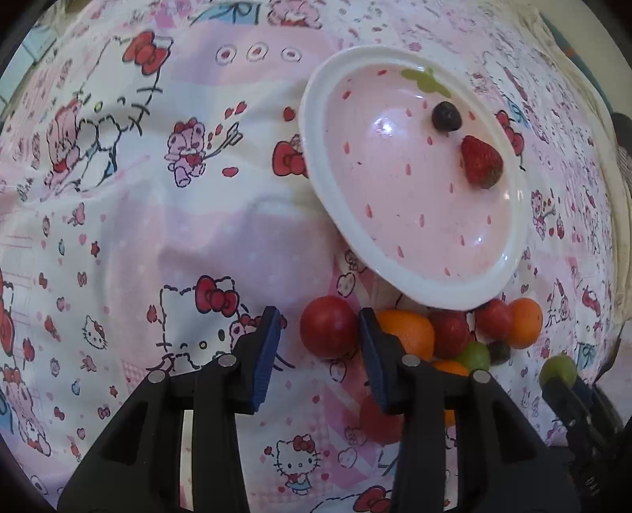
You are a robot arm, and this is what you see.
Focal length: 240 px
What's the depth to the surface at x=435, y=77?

152 millimeters

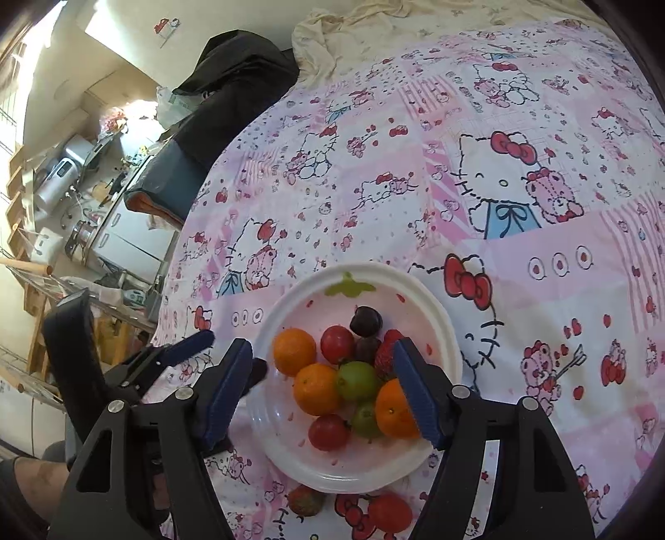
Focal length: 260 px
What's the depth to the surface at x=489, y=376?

140 millimeters

